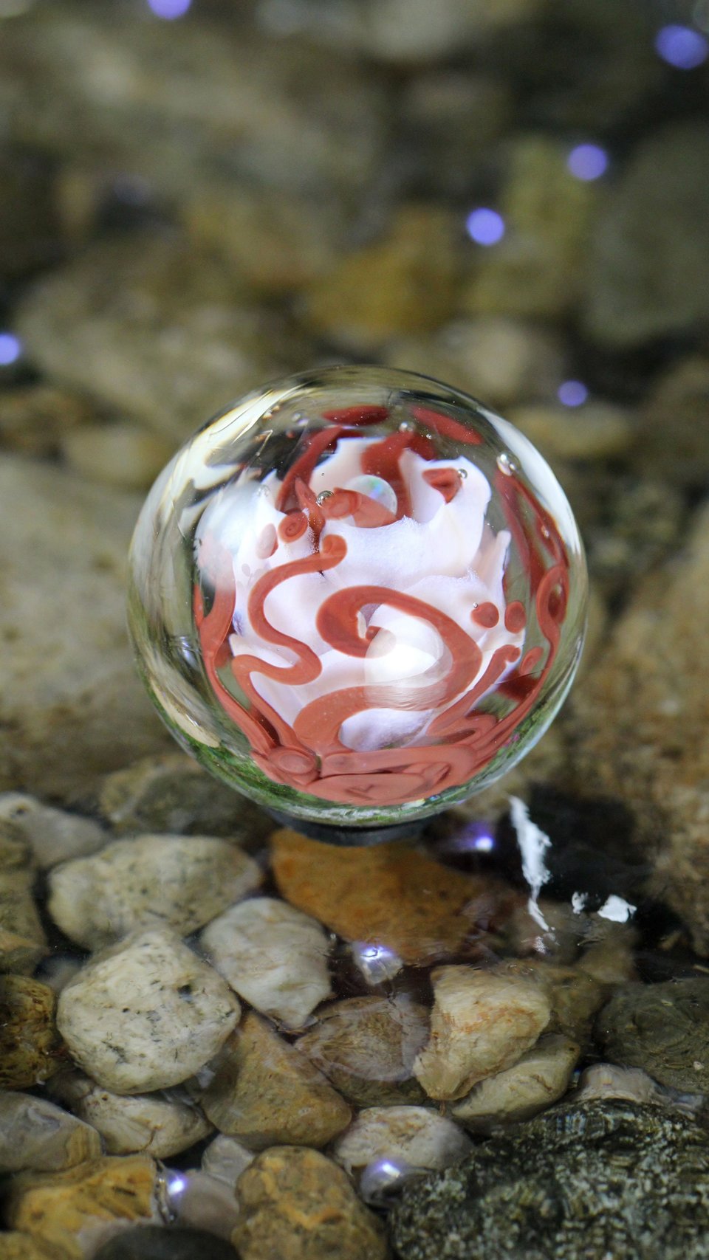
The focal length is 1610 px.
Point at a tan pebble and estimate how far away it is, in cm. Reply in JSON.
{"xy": [272, 1092], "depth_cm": 12.9}
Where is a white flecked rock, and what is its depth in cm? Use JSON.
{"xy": [148, 886], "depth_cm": 14.5}
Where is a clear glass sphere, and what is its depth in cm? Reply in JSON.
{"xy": [356, 597], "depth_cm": 12.6}
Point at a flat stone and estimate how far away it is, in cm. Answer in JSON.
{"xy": [128, 325], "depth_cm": 22.2}
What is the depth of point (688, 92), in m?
0.259
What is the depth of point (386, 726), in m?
0.128
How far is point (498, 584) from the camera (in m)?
0.129
